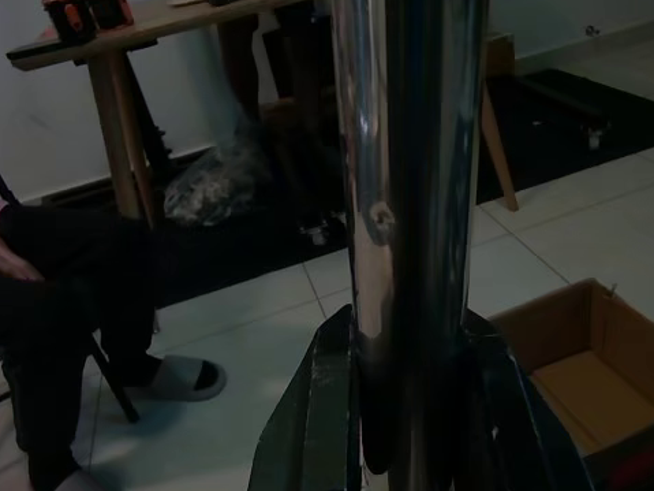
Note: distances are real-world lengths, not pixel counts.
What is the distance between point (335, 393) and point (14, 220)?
1019 millimetres

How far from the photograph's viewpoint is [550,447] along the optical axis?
0.069 meters

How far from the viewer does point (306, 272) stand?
1.445 metres

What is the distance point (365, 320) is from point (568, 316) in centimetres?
98.5

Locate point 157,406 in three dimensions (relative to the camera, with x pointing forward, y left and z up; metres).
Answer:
(1.152, 0.352, -0.338)

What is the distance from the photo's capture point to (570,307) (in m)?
0.945

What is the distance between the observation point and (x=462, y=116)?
0.217 feet

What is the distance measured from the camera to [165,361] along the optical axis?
3.803 ft

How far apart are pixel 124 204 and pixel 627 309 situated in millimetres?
1049

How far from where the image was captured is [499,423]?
70mm

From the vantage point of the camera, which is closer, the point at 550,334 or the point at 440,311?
the point at 440,311

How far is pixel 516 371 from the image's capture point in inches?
3.12

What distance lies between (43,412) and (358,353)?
950 mm

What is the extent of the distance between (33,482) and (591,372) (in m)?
1.007

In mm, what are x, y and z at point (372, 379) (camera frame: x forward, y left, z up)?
(78, -7, -19)

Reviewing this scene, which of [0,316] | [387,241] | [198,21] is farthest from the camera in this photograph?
[198,21]

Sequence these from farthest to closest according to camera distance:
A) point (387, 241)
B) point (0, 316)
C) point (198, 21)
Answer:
point (198, 21), point (0, 316), point (387, 241)

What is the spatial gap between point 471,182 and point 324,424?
0.120 feet

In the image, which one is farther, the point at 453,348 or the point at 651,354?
the point at 651,354

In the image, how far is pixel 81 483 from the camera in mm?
946

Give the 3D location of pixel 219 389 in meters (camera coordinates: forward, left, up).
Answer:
(1.148, 0.224, -0.301)

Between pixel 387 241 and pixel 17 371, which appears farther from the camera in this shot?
pixel 17 371

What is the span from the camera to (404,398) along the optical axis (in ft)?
0.250
